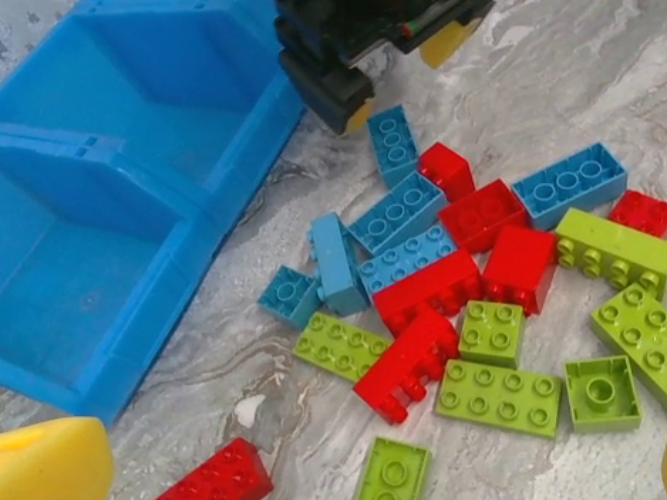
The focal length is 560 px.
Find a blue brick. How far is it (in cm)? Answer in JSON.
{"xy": [589, 179], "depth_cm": 34.5}
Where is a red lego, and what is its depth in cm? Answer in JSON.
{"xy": [229, 482], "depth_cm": 31.1}
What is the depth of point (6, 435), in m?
0.08
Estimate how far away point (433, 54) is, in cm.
37.5
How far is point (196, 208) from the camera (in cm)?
38.8
